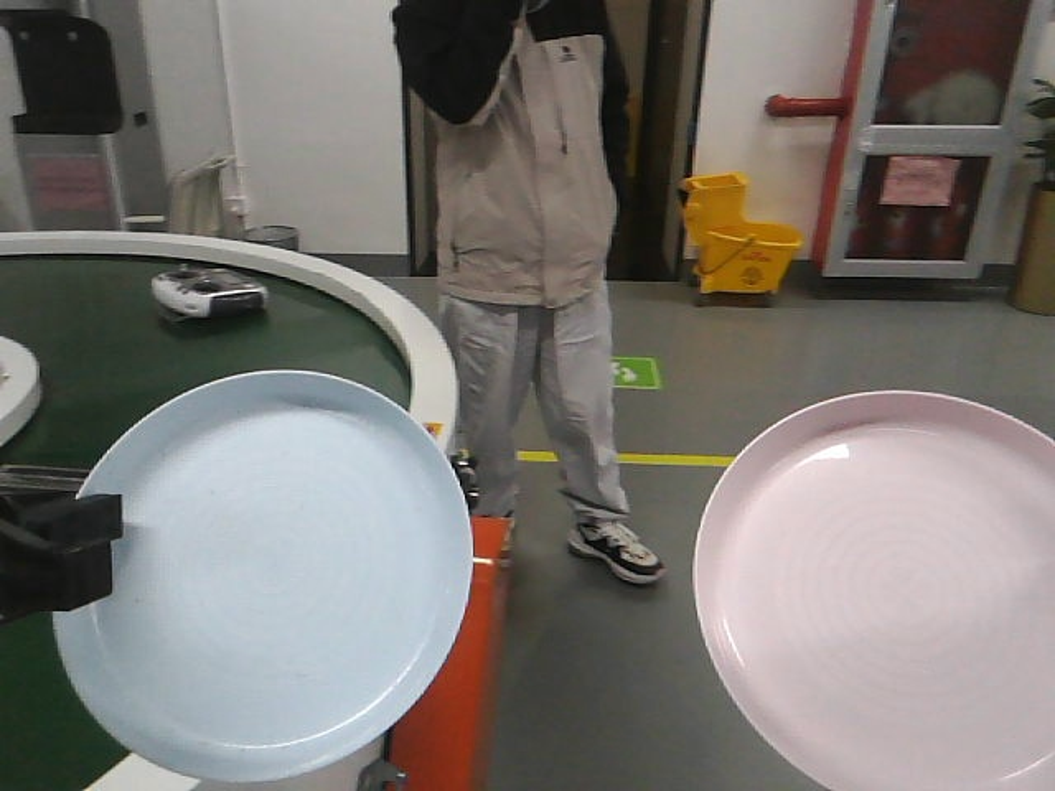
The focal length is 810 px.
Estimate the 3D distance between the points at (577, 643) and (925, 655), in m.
1.515
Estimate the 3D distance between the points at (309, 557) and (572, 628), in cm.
153.5
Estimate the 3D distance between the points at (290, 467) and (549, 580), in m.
1.621
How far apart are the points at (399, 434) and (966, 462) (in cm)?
27.6
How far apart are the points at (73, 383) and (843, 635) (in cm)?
117.5
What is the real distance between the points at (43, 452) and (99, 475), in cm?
77.2
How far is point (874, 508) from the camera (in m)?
0.390
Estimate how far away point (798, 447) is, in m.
0.411
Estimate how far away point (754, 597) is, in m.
0.388
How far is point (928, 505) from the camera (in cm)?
38.3
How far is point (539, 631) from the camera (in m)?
1.859
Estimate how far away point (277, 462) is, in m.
0.406
